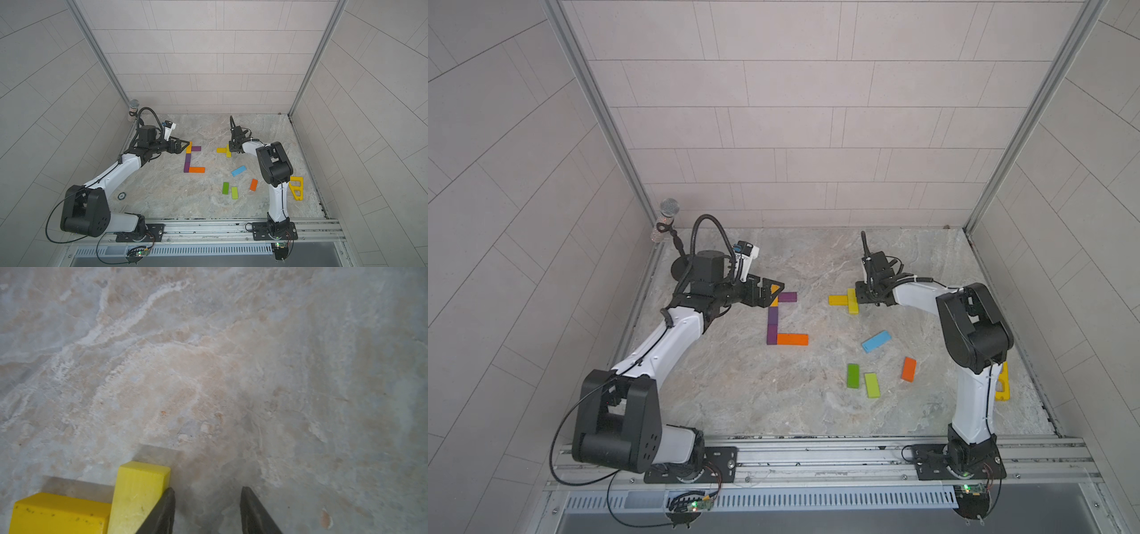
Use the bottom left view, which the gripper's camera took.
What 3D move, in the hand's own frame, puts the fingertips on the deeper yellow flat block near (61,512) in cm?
left 8.9, down 0.5, back 0.9
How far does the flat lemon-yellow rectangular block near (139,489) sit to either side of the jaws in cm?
left 4.1
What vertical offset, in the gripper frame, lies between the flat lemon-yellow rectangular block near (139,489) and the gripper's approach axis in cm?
up 0.9
